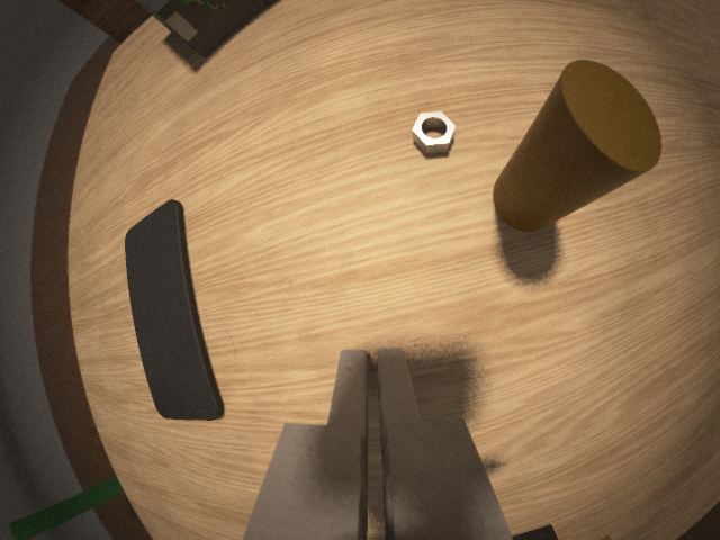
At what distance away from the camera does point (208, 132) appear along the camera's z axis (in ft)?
0.55

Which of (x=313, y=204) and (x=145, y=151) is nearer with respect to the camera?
(x=313, y=204)

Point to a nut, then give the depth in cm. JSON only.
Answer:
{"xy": [435, 123], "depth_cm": 12.9}

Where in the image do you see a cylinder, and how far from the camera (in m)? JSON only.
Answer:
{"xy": [577, 147], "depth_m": 0.049}

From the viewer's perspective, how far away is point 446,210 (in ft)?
0.43

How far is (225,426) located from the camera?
0.495ft

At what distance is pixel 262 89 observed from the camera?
0.525 ft

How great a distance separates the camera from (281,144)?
0.500 feet

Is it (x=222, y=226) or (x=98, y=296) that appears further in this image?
(x=98, y=296)

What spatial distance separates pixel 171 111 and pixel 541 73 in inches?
11.37

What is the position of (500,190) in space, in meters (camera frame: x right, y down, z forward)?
(0.063, -0.036, 0.112)

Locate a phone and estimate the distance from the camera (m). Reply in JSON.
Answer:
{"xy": [169, 317], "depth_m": 0.155}

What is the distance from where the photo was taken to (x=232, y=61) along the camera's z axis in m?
0.17

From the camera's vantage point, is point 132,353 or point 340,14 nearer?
point 340,14

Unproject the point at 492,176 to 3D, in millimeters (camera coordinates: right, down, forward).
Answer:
(67, -47, 126)

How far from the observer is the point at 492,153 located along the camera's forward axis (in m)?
0.13

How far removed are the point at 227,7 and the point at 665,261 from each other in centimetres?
37.7

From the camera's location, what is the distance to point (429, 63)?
0.14m

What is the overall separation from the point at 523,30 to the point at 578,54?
0.04 metres

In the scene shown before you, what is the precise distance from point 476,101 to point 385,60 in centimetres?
6.3
